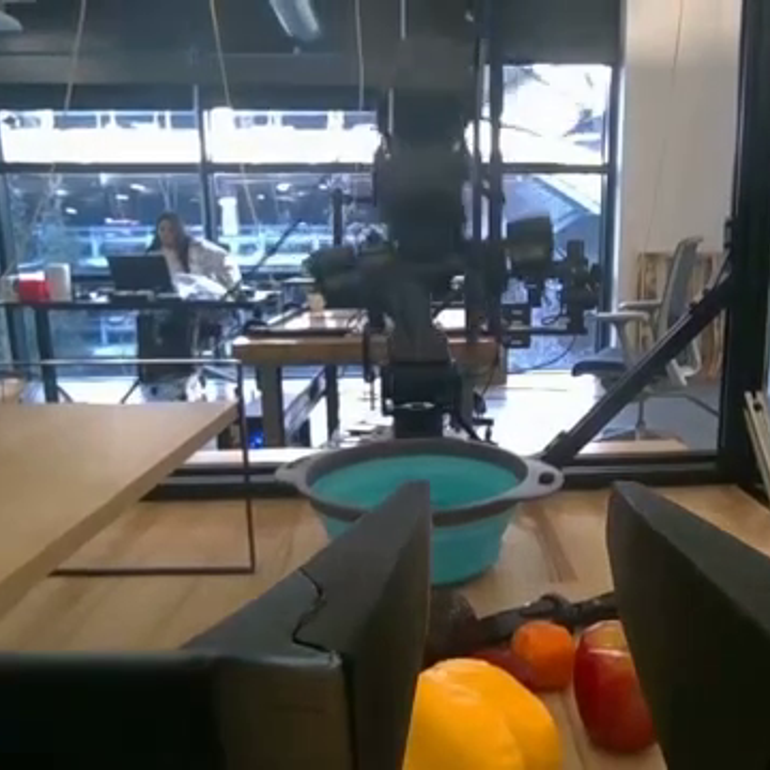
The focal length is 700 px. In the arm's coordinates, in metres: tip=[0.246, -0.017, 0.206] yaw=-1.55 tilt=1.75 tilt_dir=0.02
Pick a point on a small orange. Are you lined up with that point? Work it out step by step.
Small orange: pixel (542, 640)
Where the gripper would land if lowered vertically: below the image
Gap right in the image: about 0.033 m
Gap up in the image: about 0.285 m
Image right, in the arm's axes = (cos(yaw), sin(yaw)) = (cos(-1.55), sin(-1.55)) = (0.021, -1.000)
Image up, in the arm's axes = (-sin(yaw), cos(yaw)) = (1.000, 0.021)
Move = gap right * image right + gap up * image up = 0.033 * (0.021, -1.000) + 0.285 * (1.000, 0.021) = (0.286, -0.027) m
Goal = tip + move = (0.246, -0.017) + (0.286, -0.027) = (0.532, -0.044) m
Length of the move = sqrt(0.286^2 + (-0.027)^2) = 0.287 m
Lined up (within 0.02 m)? 0.287 >= 0.02, so no
